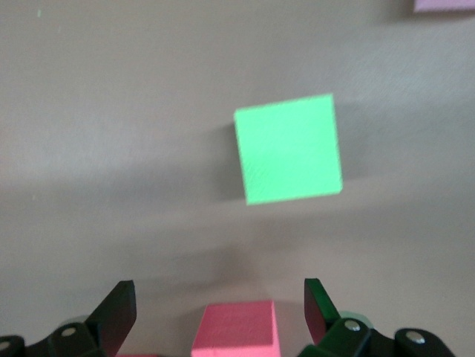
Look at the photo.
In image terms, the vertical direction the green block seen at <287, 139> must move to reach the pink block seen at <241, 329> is down.
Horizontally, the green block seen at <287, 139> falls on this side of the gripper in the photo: right
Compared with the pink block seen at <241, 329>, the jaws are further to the left in the image.
